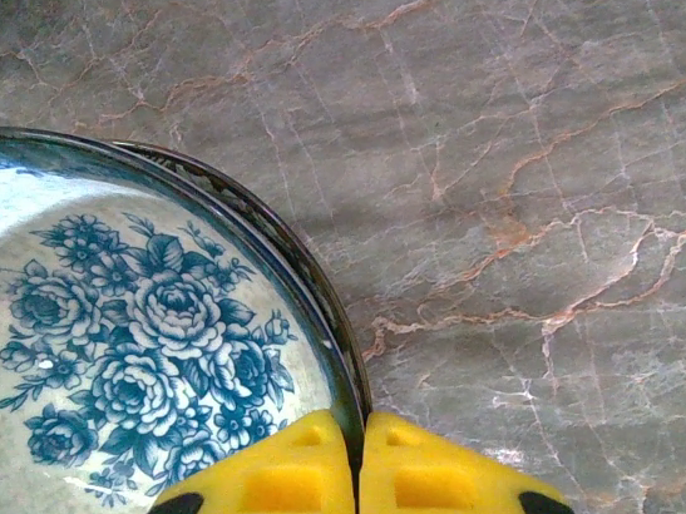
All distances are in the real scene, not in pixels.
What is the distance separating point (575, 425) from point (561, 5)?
115 millimetres

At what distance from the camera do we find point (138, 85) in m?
0.162

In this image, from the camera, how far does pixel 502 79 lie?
0.439ft

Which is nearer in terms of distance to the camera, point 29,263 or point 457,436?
point 29,263

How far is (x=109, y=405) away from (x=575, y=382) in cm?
12.9

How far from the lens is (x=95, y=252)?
123 millimetres

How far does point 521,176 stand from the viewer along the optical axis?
134 mm

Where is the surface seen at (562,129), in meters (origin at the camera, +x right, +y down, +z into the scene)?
(0.060, -0.035, 0.131)

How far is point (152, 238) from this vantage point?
0.390 ft

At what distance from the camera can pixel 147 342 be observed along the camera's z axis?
13.3 centimetres

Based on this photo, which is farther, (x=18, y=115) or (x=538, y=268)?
(x=18, y=115)

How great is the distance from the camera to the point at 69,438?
0.134 m

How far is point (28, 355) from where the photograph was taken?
5.12 inches

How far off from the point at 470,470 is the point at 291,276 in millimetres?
41

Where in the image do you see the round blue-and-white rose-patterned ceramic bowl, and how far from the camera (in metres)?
[129, 336], 0.133 metres

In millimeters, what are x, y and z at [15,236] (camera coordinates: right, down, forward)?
(-76, -5, 115)

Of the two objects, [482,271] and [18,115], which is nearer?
[482,271]

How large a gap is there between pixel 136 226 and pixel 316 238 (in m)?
0.053
